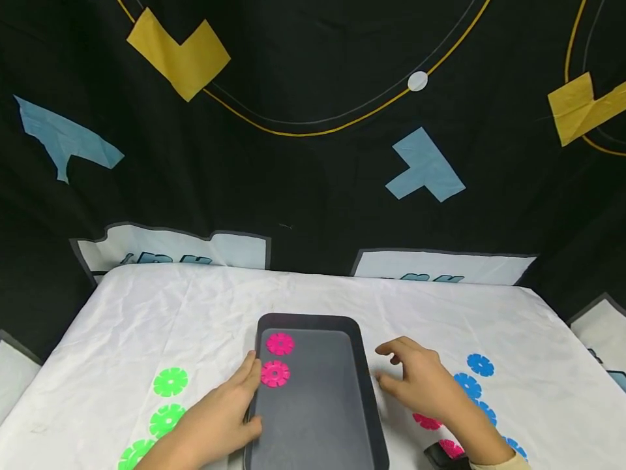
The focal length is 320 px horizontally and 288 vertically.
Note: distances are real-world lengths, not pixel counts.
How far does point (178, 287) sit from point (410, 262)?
1.662 feet

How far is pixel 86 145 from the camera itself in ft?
1.52

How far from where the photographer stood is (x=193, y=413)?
371 millimetres

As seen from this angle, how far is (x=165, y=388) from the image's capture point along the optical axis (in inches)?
18.69

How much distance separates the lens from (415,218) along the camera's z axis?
63.1cm

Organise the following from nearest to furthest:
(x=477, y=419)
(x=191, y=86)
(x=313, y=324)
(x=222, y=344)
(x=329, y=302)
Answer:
(x=477, y=419)
(x=191, y=86)
(x=222, y=344)
(x=313, y=324)
(x=329, y=302)

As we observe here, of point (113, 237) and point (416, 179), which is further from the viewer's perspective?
point (113, 237)

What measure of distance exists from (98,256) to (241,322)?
319mm

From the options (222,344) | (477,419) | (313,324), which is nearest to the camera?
(477,419)

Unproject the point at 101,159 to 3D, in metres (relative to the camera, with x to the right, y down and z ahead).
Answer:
(-0.329, -0.132, 0.485)

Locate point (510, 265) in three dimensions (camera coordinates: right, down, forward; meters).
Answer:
(0.464, 0.079, 0.756)

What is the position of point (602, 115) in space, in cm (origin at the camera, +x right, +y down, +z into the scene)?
(44.5, -20.4, 49.7)

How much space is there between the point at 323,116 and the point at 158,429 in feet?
1.75

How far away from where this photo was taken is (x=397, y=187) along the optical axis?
57.4 cm

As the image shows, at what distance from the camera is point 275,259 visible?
0.70 meters

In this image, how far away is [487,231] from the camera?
0.66m

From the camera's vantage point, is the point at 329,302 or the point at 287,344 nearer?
the point at 287,344

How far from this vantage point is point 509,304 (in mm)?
745

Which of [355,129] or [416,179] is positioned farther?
[416,179]

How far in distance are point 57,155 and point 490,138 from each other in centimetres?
65.1

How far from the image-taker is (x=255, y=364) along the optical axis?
47.7 centimetres

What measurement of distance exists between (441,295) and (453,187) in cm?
30.9

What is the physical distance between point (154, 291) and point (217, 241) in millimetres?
163
